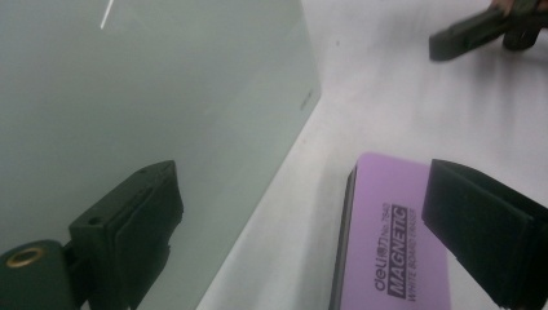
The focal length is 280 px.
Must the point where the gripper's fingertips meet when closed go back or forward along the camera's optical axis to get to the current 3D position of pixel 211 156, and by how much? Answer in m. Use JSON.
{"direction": "forward", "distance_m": 0.021}

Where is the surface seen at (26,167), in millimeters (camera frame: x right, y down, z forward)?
(-67, 3, 75)

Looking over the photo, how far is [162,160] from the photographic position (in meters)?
0.11

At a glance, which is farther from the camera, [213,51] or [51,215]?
[213,51]

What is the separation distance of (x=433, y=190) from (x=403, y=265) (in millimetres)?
68

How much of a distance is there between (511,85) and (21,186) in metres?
0.34

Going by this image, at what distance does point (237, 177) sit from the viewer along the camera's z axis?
15.5cm

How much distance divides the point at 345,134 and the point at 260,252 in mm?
107

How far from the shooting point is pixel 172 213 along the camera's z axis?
0.267ft

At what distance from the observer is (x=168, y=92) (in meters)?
0.11

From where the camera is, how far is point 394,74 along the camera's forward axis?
0.25m

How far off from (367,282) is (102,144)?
12.5cm

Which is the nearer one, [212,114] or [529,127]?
[212,114]

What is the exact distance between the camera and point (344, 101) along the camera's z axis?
23.0 cm

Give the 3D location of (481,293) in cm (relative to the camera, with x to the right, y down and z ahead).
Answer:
(11.9, 8.0, 16.0)

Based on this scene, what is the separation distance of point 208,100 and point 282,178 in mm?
83

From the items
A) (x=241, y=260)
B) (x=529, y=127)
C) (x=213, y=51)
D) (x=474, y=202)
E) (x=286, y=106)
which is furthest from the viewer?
(x=529, y=127)

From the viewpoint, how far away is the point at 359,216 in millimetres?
149

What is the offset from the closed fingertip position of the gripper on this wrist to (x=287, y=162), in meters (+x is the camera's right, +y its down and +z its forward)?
(0.000, -0.003, 0.083)

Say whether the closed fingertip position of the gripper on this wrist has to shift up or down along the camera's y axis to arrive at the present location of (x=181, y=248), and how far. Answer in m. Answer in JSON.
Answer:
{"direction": "down", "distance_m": 0.036}

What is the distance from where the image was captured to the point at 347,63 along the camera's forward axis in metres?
0.26

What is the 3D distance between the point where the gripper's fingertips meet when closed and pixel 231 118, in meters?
0.05

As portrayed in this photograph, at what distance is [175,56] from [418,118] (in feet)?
0.63

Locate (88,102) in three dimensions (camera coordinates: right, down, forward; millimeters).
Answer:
(-56, -16, 84)

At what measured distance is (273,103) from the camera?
0.17 metres

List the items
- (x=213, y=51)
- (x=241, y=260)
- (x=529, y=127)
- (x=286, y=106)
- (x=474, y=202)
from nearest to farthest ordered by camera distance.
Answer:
(x=474, y=202) → (x=213, y=51) → (x=241, y=260) → (x=286, y=106) → (x=529, y=127)

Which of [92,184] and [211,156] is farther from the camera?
[211,156]
